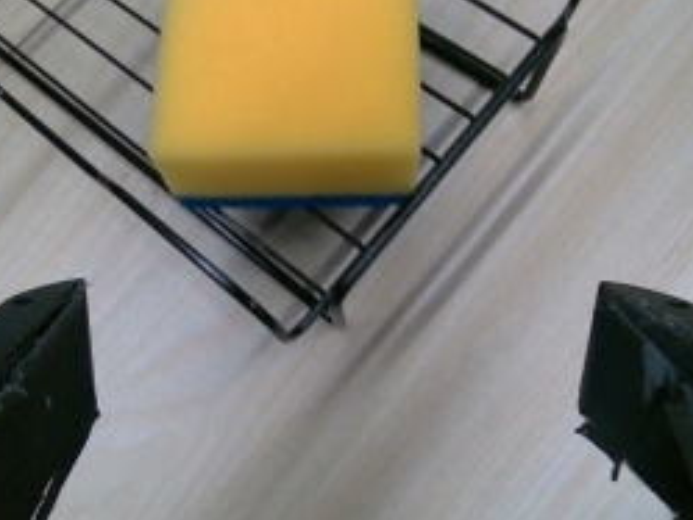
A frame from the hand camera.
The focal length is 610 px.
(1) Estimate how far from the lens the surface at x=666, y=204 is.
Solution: 213 millimeters
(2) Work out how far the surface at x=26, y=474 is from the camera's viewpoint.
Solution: 70 millimeters
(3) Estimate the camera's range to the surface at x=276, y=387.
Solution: 196 millimeters
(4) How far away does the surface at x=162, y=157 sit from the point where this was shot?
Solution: 150 millimeters
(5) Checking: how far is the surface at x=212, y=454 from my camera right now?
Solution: 190 millimeters
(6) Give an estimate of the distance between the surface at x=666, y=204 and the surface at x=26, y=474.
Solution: 208 millimeters
